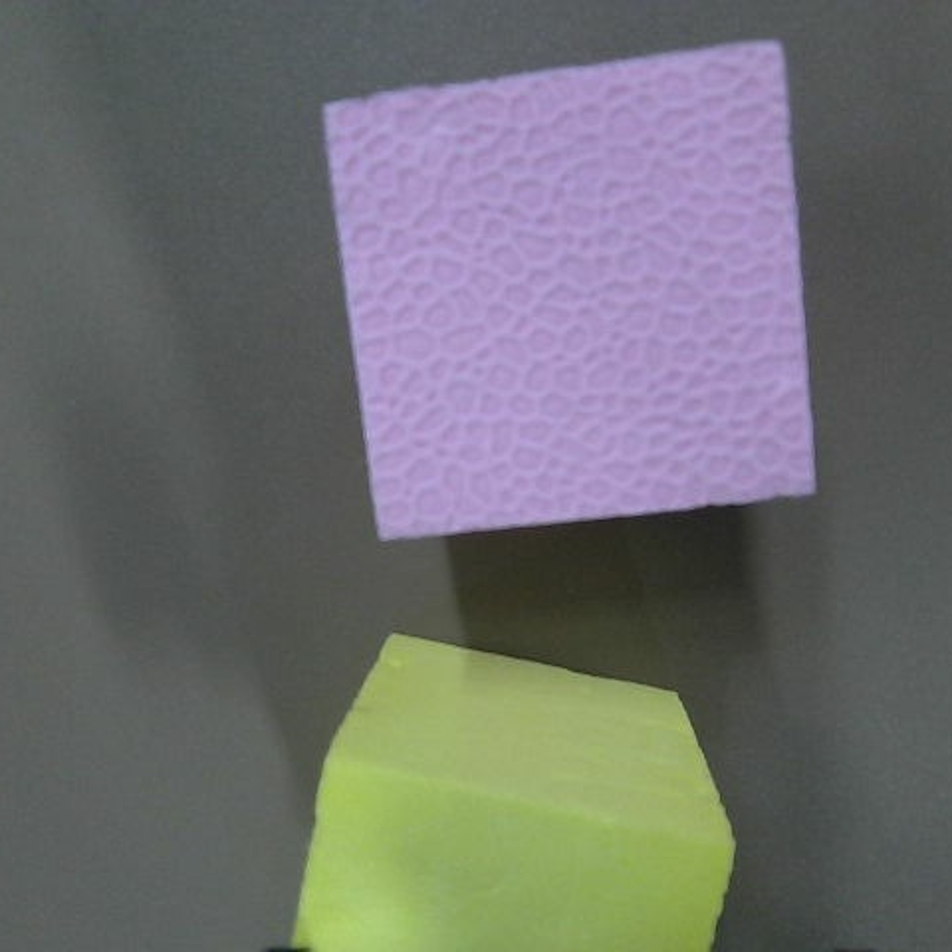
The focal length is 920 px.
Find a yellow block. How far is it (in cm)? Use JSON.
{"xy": [508, 824], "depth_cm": 13.5}
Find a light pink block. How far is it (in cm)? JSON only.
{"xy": [576, 288], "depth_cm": 12.4}
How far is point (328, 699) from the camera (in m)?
0.201
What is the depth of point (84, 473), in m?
0.196
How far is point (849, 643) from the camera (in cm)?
19.3
